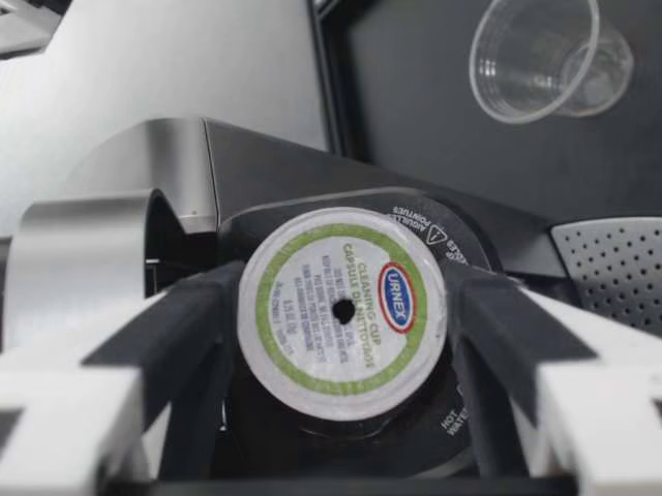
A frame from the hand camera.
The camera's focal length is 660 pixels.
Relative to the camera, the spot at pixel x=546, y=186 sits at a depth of 439 mm.
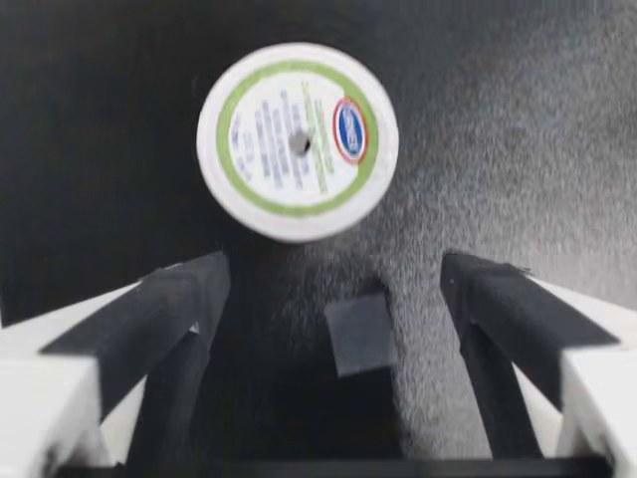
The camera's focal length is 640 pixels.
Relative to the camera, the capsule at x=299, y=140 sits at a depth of 150 mm.
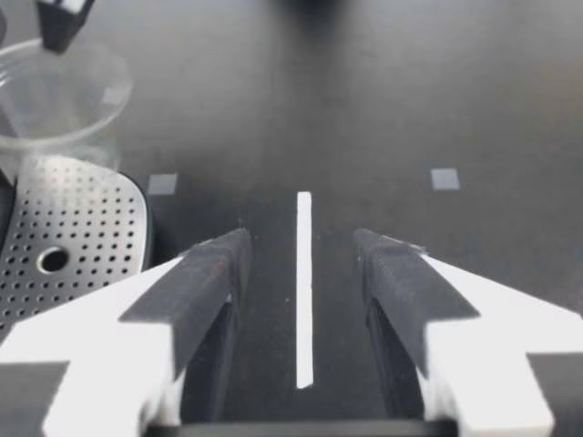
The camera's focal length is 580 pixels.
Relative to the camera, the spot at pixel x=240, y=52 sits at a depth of 492 mm.
